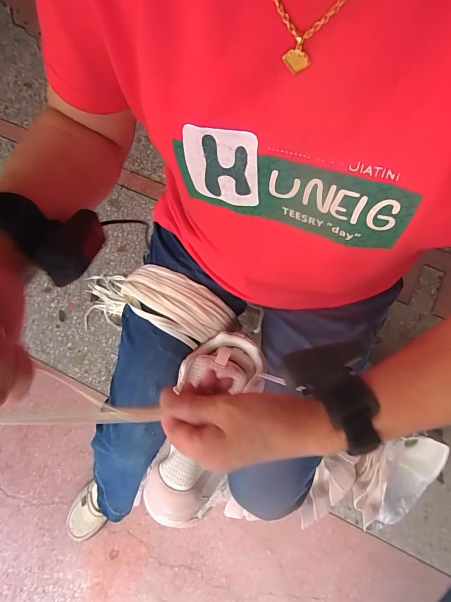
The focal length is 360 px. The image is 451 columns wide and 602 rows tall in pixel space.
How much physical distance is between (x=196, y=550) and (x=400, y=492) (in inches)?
18.16

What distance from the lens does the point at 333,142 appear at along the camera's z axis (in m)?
0.212

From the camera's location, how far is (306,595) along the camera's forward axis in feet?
2.554

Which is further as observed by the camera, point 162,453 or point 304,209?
point 162,453

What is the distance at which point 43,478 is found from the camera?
2.857 ft

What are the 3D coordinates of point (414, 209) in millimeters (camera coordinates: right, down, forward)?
(116, -56, 220)

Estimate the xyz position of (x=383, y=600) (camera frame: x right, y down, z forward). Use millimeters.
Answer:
(337, 638, 763)

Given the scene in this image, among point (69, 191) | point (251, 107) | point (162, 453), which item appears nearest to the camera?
point (251, 107)

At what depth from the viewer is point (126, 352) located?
1.554ft

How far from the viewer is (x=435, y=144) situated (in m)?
0.186

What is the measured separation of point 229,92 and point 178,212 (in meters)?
0.219

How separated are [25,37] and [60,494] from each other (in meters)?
1.665

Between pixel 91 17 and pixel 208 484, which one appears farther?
pixel 208 484

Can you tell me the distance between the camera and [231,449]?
0.255 m

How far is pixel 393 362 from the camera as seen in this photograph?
274 mm

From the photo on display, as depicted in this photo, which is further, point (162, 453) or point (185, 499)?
point (162, 453)

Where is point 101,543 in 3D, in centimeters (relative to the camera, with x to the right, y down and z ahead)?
(-29.0, 56.4, 83.3)

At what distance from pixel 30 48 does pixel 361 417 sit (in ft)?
5.818

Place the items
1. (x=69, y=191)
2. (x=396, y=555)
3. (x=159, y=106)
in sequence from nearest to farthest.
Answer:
(x=159, y=106) < (x=69, y=191) < (x=396, y=555)

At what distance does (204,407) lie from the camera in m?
0.277

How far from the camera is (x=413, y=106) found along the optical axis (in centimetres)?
17.9

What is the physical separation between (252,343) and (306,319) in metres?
0.079

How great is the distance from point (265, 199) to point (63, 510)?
91.9cm
